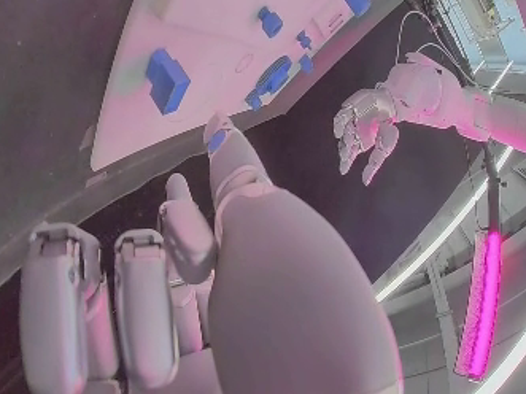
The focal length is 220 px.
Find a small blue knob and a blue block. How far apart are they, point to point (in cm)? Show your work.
Small blue knob: pixel (270, 21), depth ≈ 11.5 cm
Blue block: pixel (167, 80), depth ≈ 10.2 cm
Difference in the image plane ≈ 7.2 cm
Depth difference = 11.5 - 10.2 = 1.3 cm
Distance = √(difference in the image plane² + depth difference²) = √(7.2² + 1.3²) = 7.3 cm
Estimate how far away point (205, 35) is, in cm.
12.0
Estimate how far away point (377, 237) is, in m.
1.211
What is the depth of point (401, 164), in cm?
109.3
